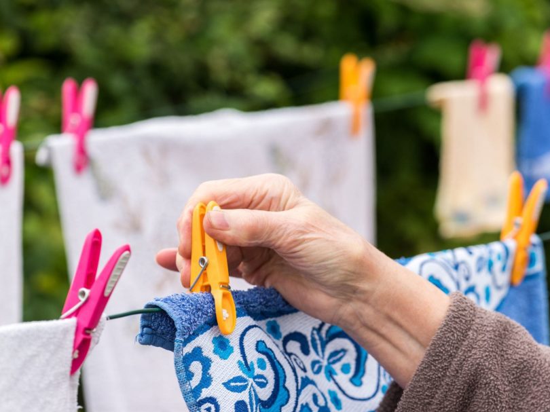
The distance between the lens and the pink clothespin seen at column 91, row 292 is 72.8 centimeters.
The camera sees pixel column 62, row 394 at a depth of 73.1 centimeters.
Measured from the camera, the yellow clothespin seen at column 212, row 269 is 76.1 centimeters away.
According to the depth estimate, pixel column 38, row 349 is 71.7 centimeters from the camera.
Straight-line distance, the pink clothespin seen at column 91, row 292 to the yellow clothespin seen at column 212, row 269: 7.6 centimeters.
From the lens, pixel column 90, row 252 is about 73.5 centimeters away.
